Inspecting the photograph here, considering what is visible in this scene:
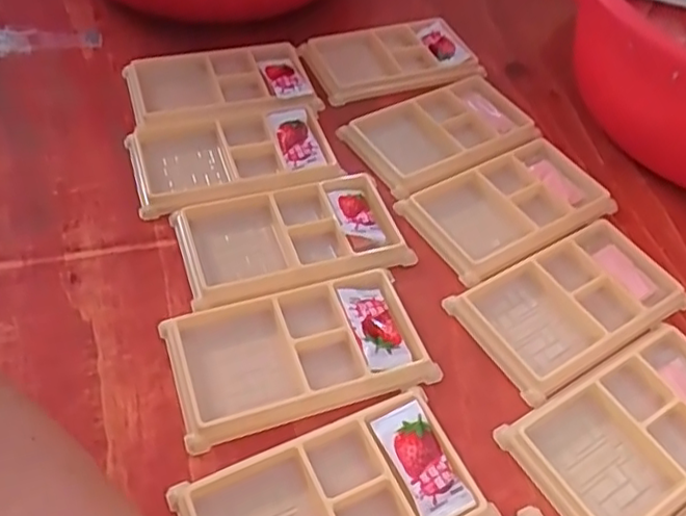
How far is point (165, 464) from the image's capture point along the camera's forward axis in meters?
0.320

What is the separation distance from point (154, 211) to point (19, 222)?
8.0 cm

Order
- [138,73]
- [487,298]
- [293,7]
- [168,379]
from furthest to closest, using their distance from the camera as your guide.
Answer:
[293,7] > [138,73] > [487,298] > [168,379]

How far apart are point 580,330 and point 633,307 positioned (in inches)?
1.55

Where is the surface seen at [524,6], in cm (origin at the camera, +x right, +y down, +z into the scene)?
(16.7, -23.1, 60.4)

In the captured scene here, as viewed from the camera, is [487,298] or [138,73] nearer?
[487,298]

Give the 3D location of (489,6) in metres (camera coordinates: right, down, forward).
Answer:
(0.134, -0.231, 0.604)

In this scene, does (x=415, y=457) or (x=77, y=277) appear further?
(x=77, y=277)

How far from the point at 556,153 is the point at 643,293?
12.7cm

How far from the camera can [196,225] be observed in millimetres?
411

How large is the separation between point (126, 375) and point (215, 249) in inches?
3.72

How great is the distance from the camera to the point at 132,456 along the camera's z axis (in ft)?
1.052

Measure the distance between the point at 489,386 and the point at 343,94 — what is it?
25.7 cm

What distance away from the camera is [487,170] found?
45.7cm

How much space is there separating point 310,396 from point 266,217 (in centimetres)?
12.9

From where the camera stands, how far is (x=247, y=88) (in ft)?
1.648

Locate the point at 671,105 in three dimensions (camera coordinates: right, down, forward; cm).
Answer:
(20.4, -9.4, 40.6)

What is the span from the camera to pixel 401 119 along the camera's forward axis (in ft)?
1.634

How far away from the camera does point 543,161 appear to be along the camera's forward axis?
47.4cm

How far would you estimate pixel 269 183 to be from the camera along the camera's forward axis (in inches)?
16.89

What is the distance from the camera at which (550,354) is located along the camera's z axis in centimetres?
37.7

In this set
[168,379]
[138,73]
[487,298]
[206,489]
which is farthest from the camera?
[138,73]

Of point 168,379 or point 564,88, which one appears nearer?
point 168,379
